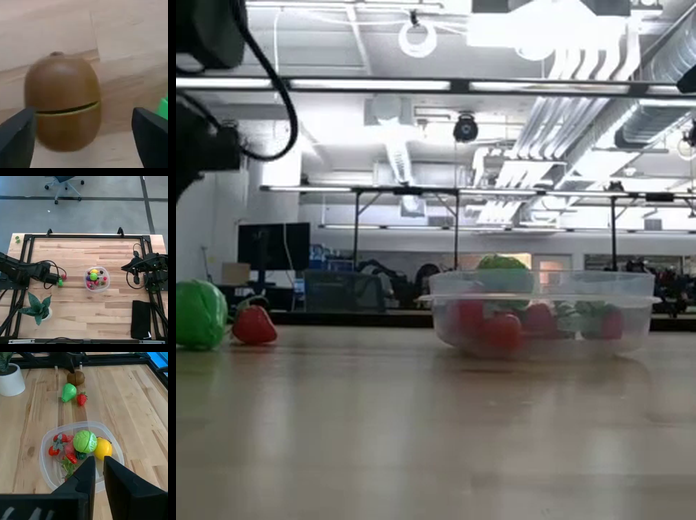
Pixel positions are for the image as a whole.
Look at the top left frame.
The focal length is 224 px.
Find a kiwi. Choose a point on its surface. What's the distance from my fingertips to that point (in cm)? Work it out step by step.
Where the fingertips would meet: pixel (89, 118), depth ≈ 11.0 cm
Kiwi: pixel (63, 101), depth ≈ 13.8 cm
Ahead = object depth − fingertip depth = 13.8 − 11.0 = 2.8 cm
Right of the fingertips ≈ -1.3 cm
Down from the fingertips ≈ -0.5 cm
Distance = √(ahead² + right² + down²) = √(2.8² + (-1.3)² + (-0.5)²) = 3.1 cm
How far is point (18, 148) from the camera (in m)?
0.077
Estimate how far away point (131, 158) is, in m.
0.183
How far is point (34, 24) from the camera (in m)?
0.192
